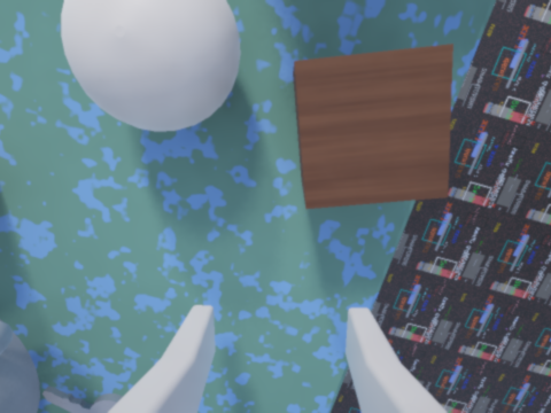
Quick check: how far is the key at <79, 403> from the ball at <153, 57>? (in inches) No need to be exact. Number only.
6

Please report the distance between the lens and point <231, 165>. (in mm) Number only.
123

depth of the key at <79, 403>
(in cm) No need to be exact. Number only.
15

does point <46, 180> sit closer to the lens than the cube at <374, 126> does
no

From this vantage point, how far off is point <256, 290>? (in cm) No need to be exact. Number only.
14

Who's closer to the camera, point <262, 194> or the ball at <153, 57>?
ball at <153, 57>

